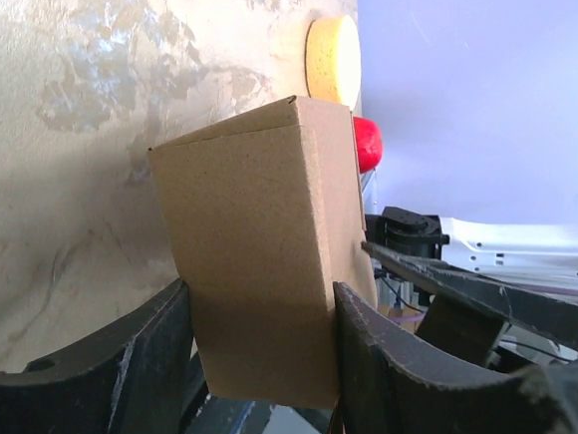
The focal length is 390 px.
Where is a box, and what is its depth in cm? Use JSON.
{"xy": [259, 188], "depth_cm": 11.7}
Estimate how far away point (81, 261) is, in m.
0.189
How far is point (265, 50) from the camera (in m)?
0.348
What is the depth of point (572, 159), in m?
0.647
